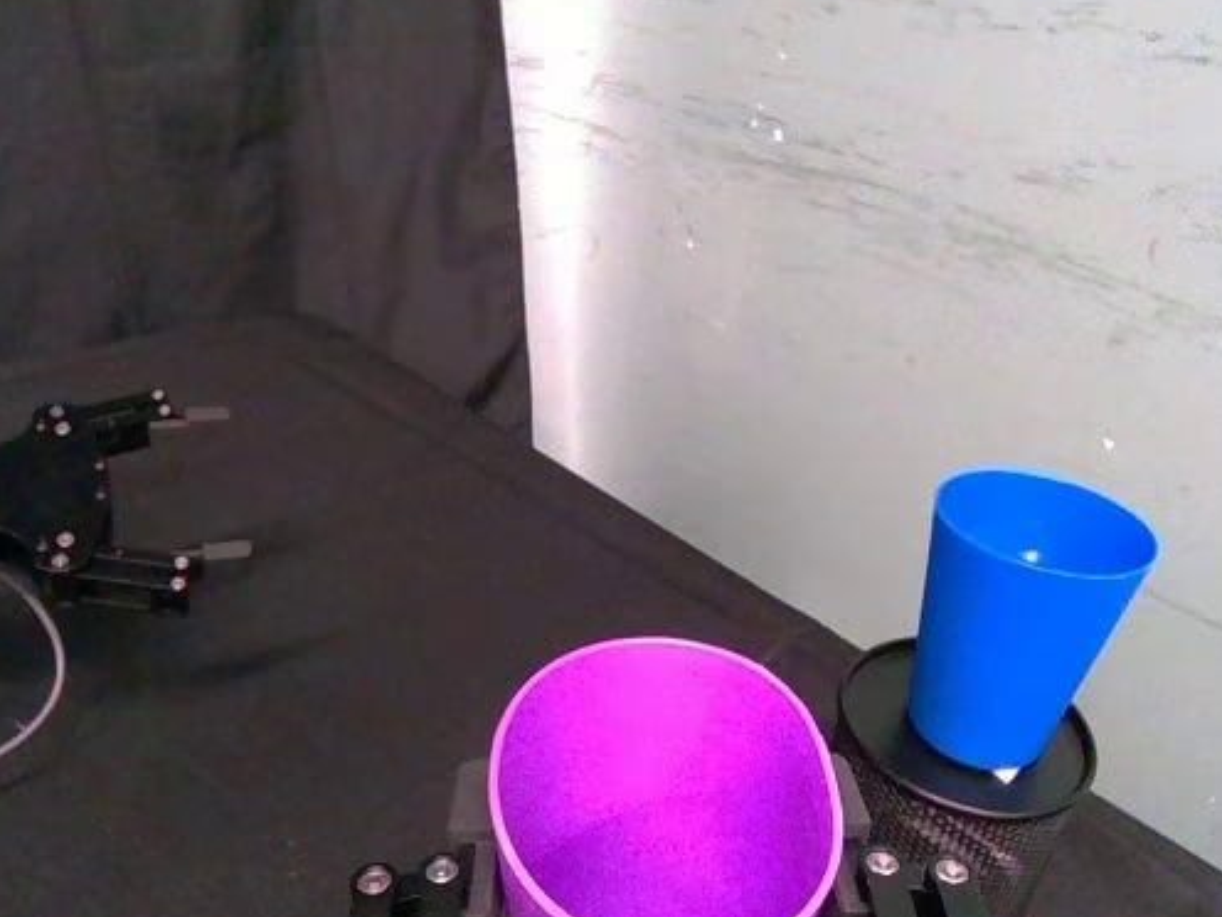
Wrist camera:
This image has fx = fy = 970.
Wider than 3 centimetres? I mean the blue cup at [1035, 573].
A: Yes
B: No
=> A: Yes
